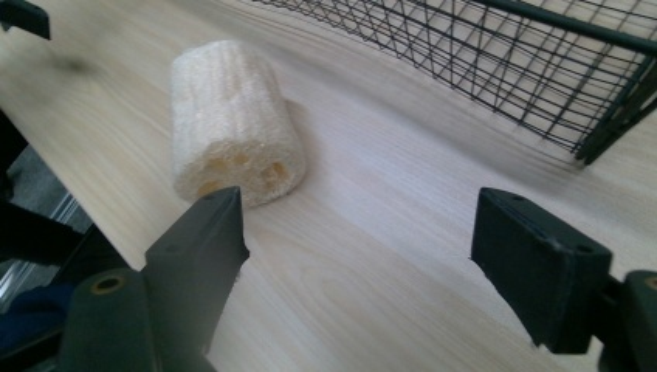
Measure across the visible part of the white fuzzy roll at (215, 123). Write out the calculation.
Real size ≈ 5.7 cm
Endpoints: (174, 123), (290, 123)
Apparent size = 290 - 174 = 116 px
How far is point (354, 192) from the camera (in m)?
0.189
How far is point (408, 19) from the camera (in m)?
0.203
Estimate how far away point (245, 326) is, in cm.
18.5
